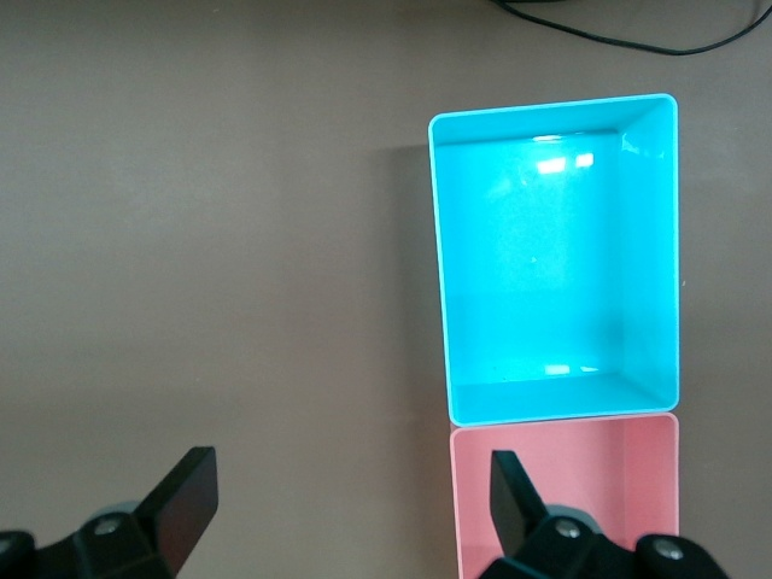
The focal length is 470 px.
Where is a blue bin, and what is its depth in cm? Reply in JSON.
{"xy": [556, 196], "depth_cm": 56.0}
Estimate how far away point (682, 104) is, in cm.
54.1
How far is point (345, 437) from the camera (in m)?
0.60
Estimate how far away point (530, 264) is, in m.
0.57
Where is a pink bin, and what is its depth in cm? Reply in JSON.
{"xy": [607, 467], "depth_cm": 59.6}
